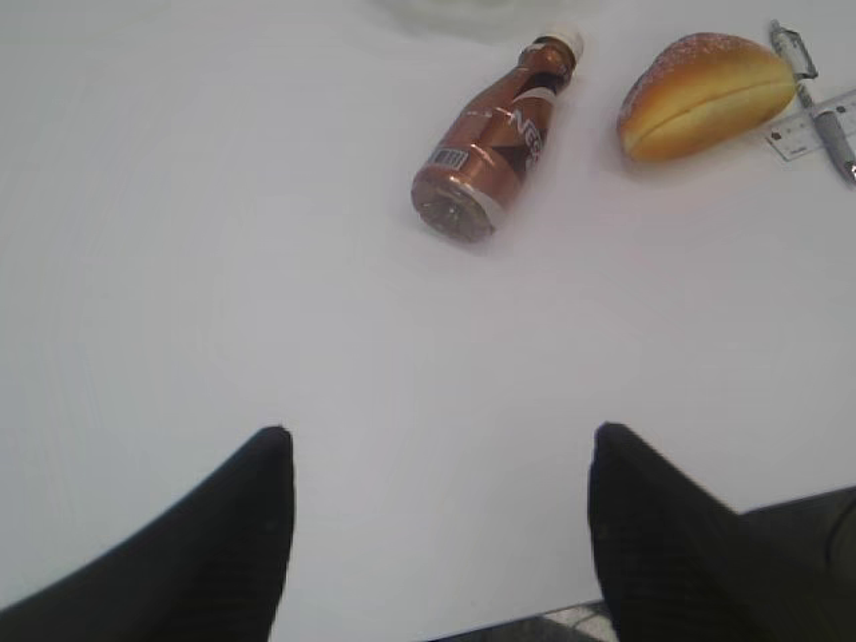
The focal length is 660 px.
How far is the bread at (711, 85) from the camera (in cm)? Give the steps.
True size ≈ 10.4 cm
Endpoints: (618, 126), (778, 57)
Apparent size = √((778 - 618)² + (126 - 57)²) = 174 px
Depth = focal length × true size / apparent size = 660 × 10.4 / 174 = 39.4 cm
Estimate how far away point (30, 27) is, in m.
0.55
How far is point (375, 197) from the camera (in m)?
0.44
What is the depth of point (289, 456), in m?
0.12
